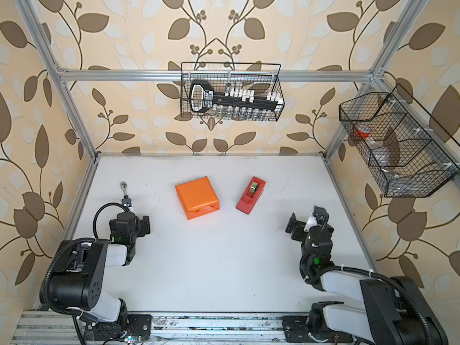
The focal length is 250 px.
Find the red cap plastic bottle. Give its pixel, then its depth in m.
(382, 153), 0.803 m
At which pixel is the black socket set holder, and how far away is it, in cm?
(202, 96), 85.2 cm
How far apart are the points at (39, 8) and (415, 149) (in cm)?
123.5
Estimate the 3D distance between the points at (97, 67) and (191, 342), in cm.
100.2
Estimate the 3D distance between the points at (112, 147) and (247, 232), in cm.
76.6
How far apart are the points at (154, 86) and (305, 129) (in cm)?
70.1
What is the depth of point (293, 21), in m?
0.80
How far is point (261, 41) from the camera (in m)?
0.85
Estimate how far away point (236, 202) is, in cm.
104.1
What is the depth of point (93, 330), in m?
0.75
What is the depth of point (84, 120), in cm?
111.6
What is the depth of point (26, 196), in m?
0.80
